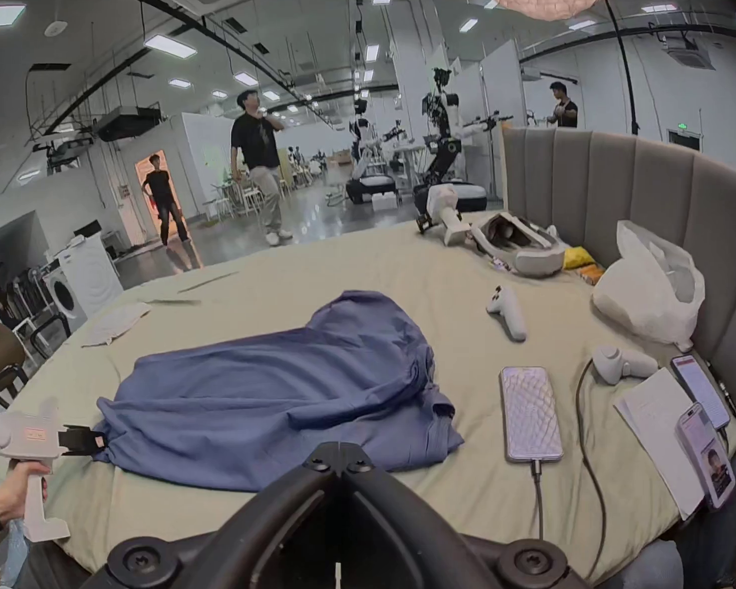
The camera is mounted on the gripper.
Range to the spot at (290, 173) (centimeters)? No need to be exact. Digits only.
671
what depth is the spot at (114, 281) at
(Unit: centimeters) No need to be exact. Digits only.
209
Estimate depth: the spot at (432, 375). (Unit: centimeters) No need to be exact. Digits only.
40
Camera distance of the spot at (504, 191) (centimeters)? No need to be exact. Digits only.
109
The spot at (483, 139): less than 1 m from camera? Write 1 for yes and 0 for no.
0
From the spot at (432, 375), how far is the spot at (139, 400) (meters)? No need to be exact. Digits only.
0.53
